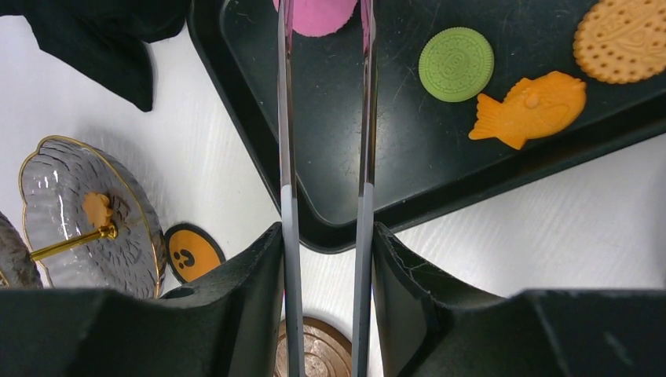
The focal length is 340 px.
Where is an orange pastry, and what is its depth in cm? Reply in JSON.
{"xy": [620, 34], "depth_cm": 17.3}
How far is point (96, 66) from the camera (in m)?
0.340
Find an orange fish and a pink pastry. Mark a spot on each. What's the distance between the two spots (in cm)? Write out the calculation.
Orange fish: pixel (542, 106), depth ≈ 19.1 cm
Pink pastry: pixel (320, 17), depth ≈ 21.9 cm
Offset across the image ≈ 14.2 cm
Depth offset = 21.9 − 19.1 = 2.8 cm
Straight-line distance = √(offset across the image² + depth offset²) = √(14.2² + 2.8²) = 14.5 cm
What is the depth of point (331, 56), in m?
0.251
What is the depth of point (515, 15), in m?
0.199
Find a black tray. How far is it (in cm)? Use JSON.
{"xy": [442, 170], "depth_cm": 23.7}
